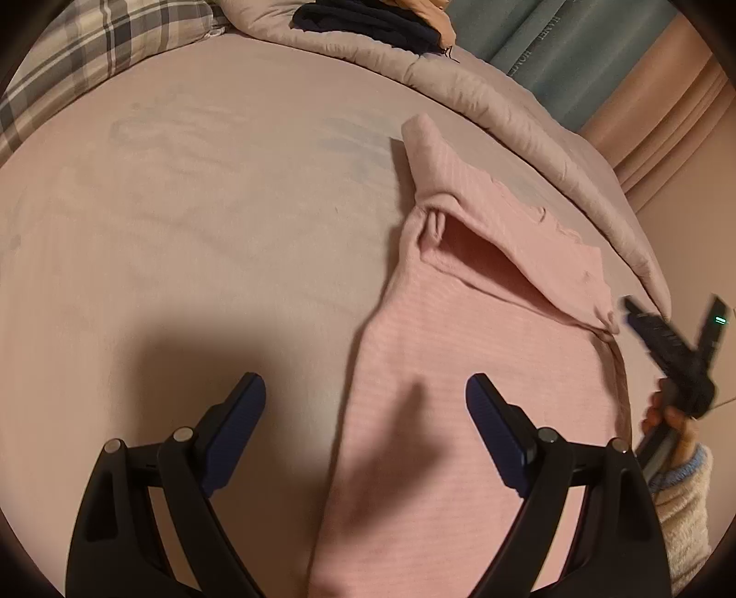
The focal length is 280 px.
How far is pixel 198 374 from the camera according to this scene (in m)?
0.102

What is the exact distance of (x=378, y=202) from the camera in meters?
0.189

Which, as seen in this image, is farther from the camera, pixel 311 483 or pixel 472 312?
pixel 472 312

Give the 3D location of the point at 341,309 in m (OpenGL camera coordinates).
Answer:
(-0.013, -0.004, -0.143)

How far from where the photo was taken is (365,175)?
19.9 centimetres

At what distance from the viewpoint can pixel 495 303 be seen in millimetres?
182

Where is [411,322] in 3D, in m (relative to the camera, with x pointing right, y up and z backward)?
(0.025, -0.011, -0.153)

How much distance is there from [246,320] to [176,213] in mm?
81

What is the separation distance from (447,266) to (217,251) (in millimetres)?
140

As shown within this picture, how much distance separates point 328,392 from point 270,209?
108 millimetres

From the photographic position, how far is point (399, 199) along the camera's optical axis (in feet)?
0.652

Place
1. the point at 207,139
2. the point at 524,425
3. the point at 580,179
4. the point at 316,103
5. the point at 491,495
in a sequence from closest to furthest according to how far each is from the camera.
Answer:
the point at 524,425, the point at 491,495, the point at 207,139, the point at 316,103, the point at 580,179

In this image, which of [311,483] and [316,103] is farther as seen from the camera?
[316,103]

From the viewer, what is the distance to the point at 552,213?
0.327 m

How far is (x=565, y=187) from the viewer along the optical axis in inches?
15.83

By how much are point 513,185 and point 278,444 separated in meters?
0.373

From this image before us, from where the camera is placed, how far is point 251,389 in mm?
92

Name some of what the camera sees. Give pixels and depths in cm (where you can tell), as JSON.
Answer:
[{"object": "pink ribbed garment", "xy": [460, 331], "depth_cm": 16.0}, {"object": "plaid pillow", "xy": [92, 60]}, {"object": "fuzzy sleeve", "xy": [680, 496]}, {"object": "pushed-back beige duvet", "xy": [460, 77], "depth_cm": 34.1}, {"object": "bed sheet", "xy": [183, 207], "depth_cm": 13.3}]
